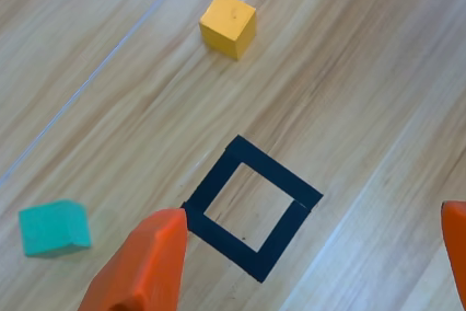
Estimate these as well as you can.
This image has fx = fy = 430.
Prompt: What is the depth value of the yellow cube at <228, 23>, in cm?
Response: 40.0 centimeters, roughly.

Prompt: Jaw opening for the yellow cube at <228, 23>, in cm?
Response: My estimate is 5.0 centimeters.

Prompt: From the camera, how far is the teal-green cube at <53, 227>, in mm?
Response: It's about 357 millimeters away.

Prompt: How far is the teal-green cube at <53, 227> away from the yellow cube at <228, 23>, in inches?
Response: Approximately 9.4 inches.

